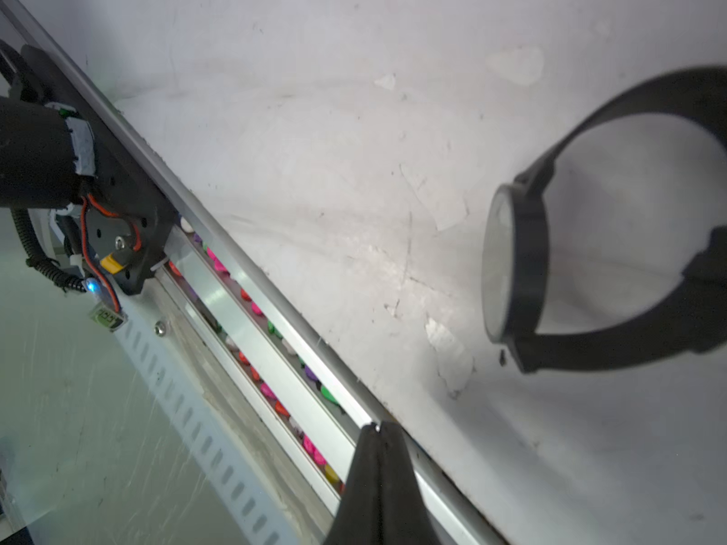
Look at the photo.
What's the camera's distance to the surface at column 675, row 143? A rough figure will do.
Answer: 0.08 metres
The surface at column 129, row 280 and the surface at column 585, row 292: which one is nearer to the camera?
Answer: The surface at column 585, row 292
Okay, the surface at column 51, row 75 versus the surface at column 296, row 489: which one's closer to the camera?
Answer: The surface at column 296, row 489
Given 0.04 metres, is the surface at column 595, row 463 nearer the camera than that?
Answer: No
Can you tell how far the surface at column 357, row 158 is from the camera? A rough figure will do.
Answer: 0.13 metres
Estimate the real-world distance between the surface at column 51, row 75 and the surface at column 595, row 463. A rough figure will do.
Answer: 0.37 metres
